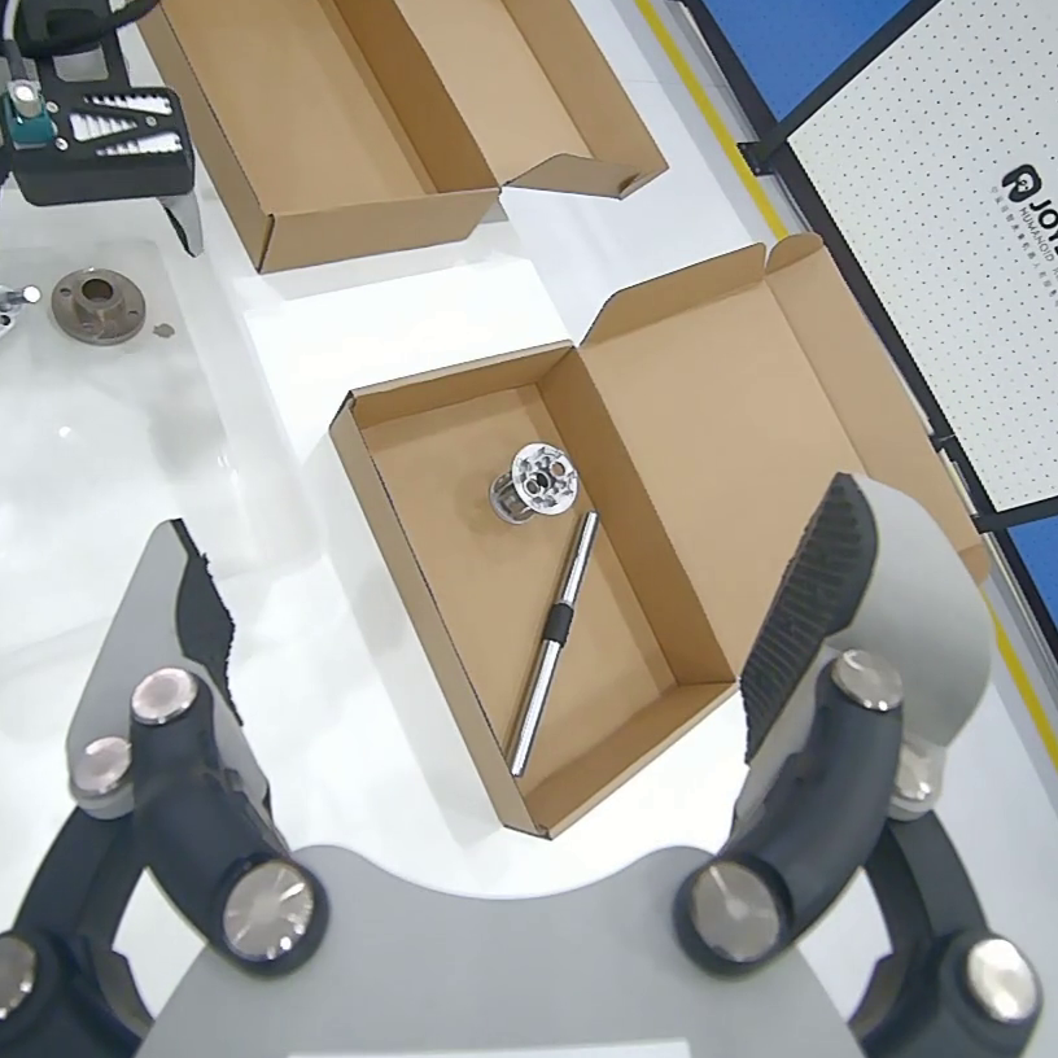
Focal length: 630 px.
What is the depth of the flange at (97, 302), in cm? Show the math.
True span ≈ 5.1 cm
Edges: (97, 269), (97, 346)
Span in pixels = 346 − 269 = 77 px
Distance = focal length × true span / span in pixels = 630 × 5.1 / 77 = 41.7 cm
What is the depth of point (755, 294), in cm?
55.0
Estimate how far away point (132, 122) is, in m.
0.24
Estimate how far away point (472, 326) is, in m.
0.55
